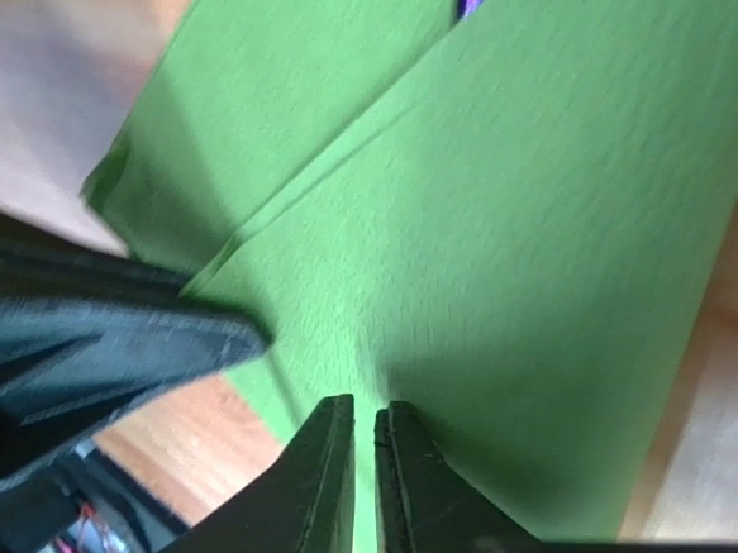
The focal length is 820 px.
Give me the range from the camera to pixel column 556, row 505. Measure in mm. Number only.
133

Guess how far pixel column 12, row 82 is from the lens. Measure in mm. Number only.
229

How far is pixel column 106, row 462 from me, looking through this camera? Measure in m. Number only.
0.503

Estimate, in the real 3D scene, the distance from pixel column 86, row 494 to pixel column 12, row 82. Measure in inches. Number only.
14.7

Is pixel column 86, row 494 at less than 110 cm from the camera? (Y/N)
Y

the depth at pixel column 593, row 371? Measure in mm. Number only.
114

